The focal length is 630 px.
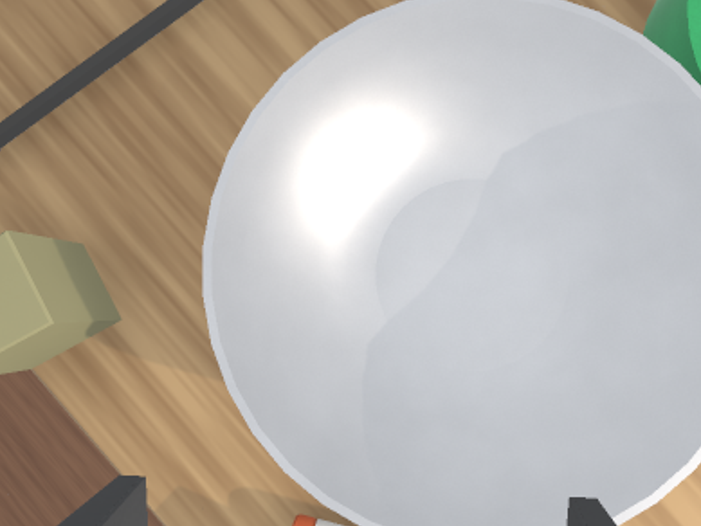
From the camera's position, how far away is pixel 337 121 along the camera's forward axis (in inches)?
9.28

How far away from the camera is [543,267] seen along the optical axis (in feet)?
0.82

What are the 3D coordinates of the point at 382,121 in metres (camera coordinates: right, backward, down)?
(0.013, -0.243, -0.054)

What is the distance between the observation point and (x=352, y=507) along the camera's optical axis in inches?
7.96

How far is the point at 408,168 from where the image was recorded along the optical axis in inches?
10.06

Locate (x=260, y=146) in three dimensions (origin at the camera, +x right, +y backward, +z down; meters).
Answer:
(-0.030, -0.220, -0.040)

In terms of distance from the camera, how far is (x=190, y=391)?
0.873ft

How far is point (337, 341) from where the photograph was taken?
0.812ft

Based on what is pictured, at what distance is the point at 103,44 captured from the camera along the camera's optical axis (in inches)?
11.04

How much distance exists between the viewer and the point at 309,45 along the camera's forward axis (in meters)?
0.27
